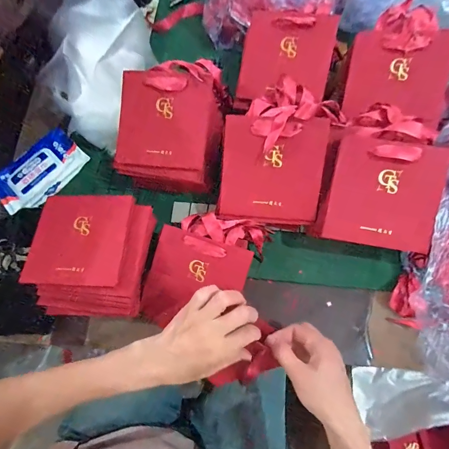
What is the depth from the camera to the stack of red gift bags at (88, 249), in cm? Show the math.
Opposite edges: (26, 256), (147, 255)
True span across the view ≈ 17.8 cm
Span in the image = √((147 − 26)² + (256 − 255)²) = 121 px
Focal length ≈ 300 px
Distance from the camera = focal length × true span / span in the image = 300 × 17.8 / 121 = 44.1 cm
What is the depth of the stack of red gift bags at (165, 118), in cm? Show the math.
Opposite edges: (172, 60), (172, 192)
True span across the view ≈ 20.9 cm
Span in the image = 192 − 60 = 132 px
Distance from the camera = focal length × true span / span in the image = 300 × 20.9 / 132 = 47.5 cm
